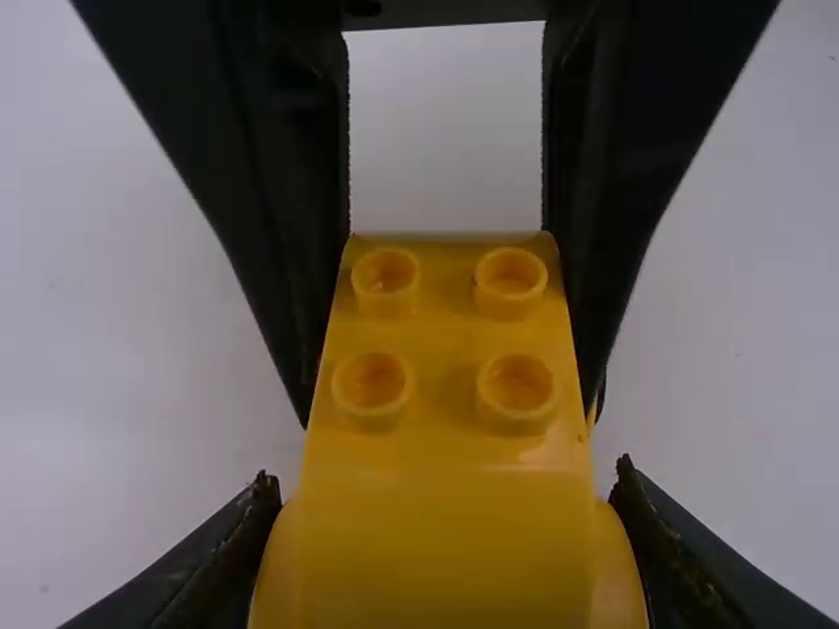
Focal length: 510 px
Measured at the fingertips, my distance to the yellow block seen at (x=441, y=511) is 1.6 inches.
